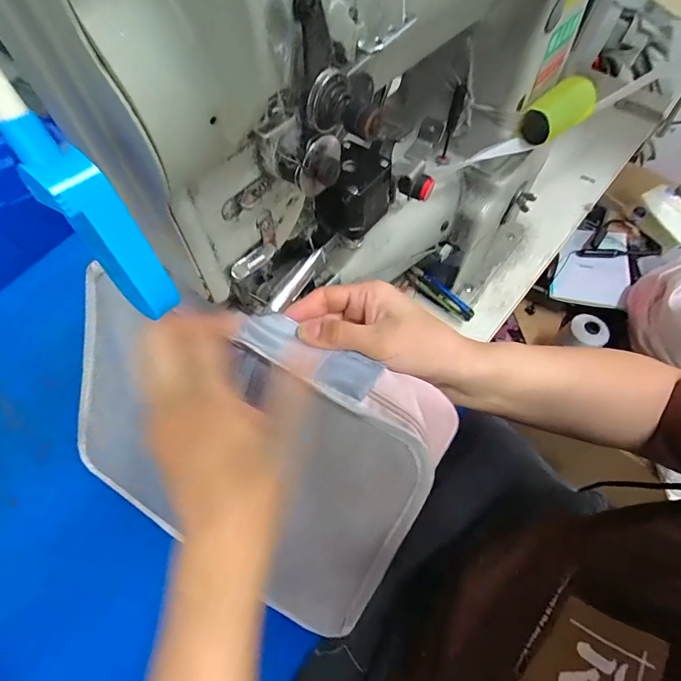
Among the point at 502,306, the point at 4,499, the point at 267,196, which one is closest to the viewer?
the point at 267,196

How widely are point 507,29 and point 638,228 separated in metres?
0.80

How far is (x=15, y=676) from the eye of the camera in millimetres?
346

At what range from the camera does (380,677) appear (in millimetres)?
419

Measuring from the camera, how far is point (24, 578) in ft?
1.26

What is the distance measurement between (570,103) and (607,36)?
982mm

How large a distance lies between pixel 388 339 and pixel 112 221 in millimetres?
182

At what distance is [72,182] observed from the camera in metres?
0.12

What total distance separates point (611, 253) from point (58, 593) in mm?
1022

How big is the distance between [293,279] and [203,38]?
0.609 feet

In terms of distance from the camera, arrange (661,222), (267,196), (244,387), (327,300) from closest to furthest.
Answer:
(267,196) → (244,387) → (327,300) → (661,222)

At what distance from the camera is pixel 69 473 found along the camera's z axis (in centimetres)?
42.8

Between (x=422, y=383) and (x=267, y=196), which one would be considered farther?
(x=422, y=383)

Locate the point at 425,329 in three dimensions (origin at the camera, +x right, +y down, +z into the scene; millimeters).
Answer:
(59, -7, 276)

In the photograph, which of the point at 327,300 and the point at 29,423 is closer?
the point at 327,300

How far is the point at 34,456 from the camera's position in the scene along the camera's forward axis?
0.43 m

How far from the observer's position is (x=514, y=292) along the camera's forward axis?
0.55 m

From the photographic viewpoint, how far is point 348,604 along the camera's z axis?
0.32 m

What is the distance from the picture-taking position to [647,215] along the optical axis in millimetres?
886

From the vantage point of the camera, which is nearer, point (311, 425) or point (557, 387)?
point (311, 425)

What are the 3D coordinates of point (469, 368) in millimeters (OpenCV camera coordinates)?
(92, 20, 281)

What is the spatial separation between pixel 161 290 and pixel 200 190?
0.172ft

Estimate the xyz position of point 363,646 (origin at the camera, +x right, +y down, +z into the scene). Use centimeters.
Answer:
(2.5, 34.0, 44.1)
